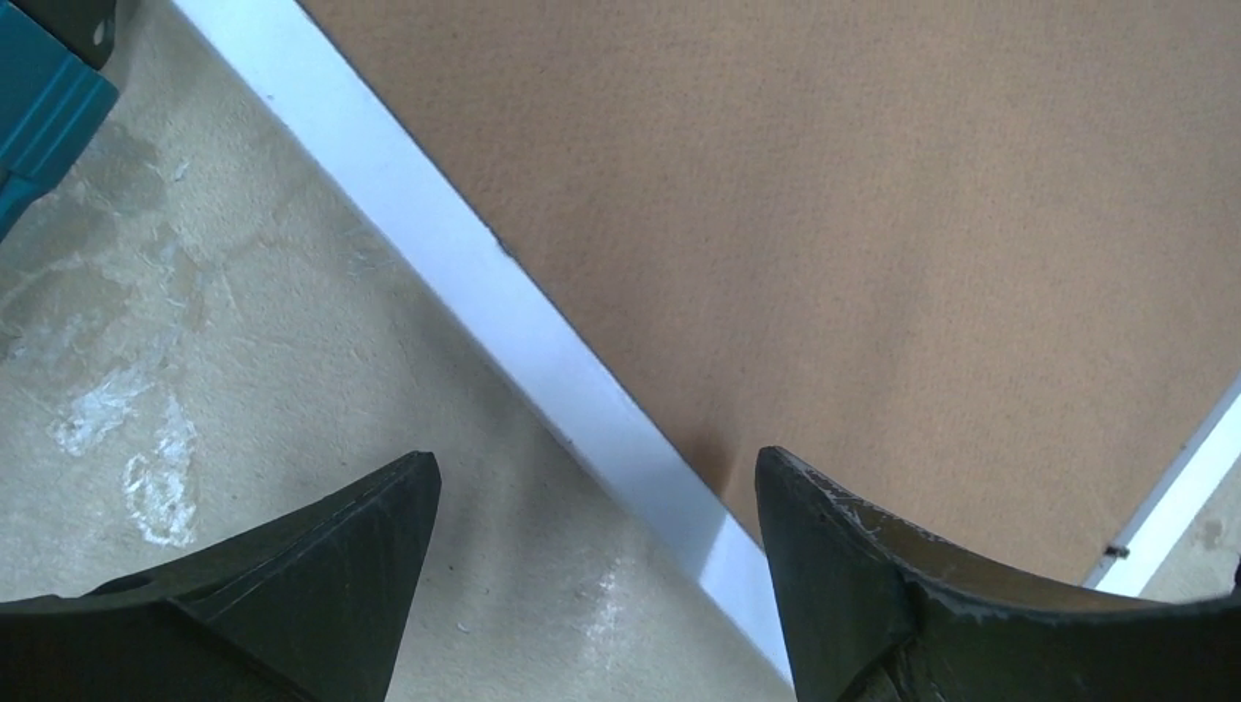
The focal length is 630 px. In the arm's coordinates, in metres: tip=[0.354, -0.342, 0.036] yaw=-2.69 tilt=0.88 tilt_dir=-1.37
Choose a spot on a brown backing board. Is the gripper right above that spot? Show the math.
Brown backing board: pixel (864, 212)
Where the gripper would land: (589, 458)
Error right in the image ≈ 0.083 m
Error up in the image ≈ 0.068 m
Image right, in the arm's axes = (cos(yaw), sin(yaw)) = (cos(-2.69), sin(-2.69)) = (-0.900, -0.436)
Image up, in the arm's axes = (-sin(yaw), cos(yaw)) = (0.436, -0.900)
Move = error right · image right + error up · image up = 0.083 · (-0.900, -0.436) + 0.068 · (0.436, -0.900) = (-0.045, -0.097) m
Goal = tip + move = (0.354, -0.342) + (-0.045, -0.097) = (0.309, -0.439) m
Length of the move = √((-0.045)² + (-0.097)²) = 0.107 m
Lined up (within 0.02 m)? 0.107 ≥ 0.02, so no
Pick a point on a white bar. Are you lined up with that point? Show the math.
White bar: pixel (265, 35)
Where the gripper would land: (589, 458)
Error right in the image ≈ -0.070 m
Error up in the image ≈ 0.091 m
Image right, in the arm's axes = (cos(yaw), sin(yaw)) = (cos(-2.69), sin(-2.69)) = (-0.900, -0.436)
Image up, in the arm's axes = (-sin(yaw), cos(yaw)) = (0.436, -0.900)
Move = error right · image right + error up · image up = -0.070 · (-0.900, -0.436) + 0.091 · (0.436, -0.900) = (0.103, -0.051) m
Goal = tip + move = (0.354, -0.342) + (0.103, -0.051) = (0.457, -0.393) m
Length of the move = √(0.103² + (-0.051)²) = 0.115 m
Lined up (within 0.02 m)? 0.115 ≥ 0.02, so no
